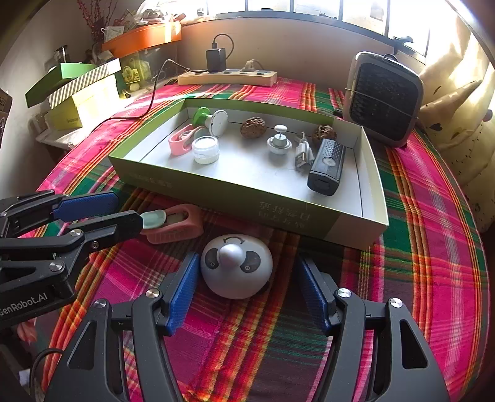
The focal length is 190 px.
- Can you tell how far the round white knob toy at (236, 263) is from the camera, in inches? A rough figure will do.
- 4in.
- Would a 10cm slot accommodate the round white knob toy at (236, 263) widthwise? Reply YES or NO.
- YES.
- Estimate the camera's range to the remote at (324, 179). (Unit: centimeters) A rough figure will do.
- 15cm.
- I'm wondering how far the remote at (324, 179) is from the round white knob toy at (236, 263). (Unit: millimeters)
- 98mm.
